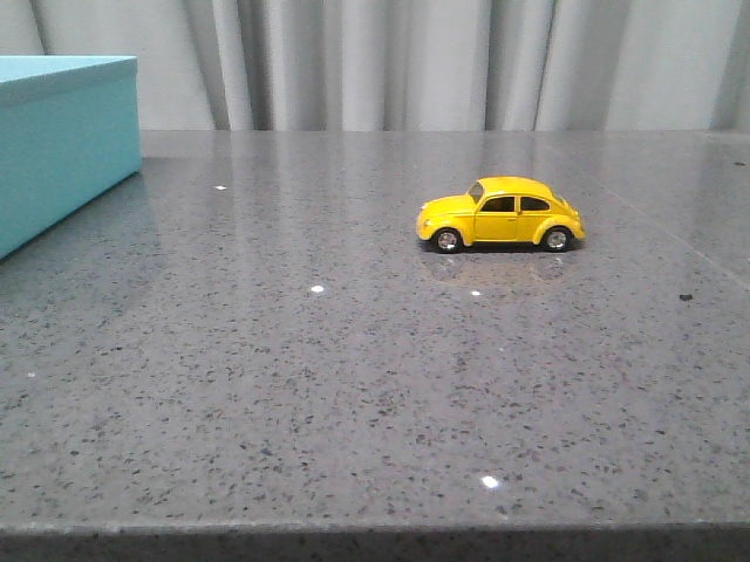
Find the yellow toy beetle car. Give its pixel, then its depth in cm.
(506, 207), 35.4 cm
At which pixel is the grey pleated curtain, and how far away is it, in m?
(205, 66), 0.789 m
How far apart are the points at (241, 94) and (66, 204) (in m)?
0.381
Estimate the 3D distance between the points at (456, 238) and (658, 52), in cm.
58.6
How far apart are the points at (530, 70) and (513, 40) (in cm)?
4.7
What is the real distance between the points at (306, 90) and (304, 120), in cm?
3.8
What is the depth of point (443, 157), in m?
0.767
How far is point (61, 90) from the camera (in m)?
0.395
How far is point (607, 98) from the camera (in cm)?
79.9
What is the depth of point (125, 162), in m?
0.511
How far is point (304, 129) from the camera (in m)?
0.782
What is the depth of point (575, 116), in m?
0.767
